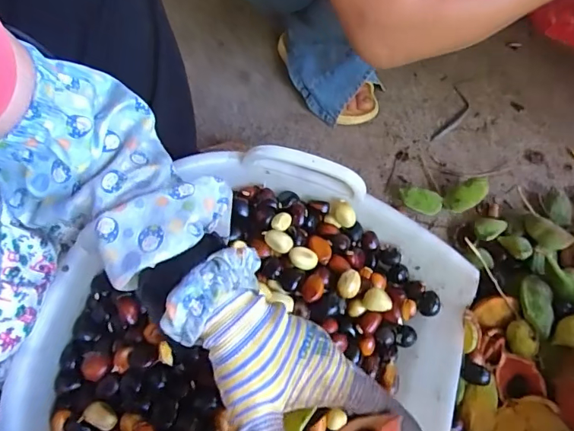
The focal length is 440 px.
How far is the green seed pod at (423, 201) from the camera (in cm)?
67.8
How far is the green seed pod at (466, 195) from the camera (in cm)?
66.8
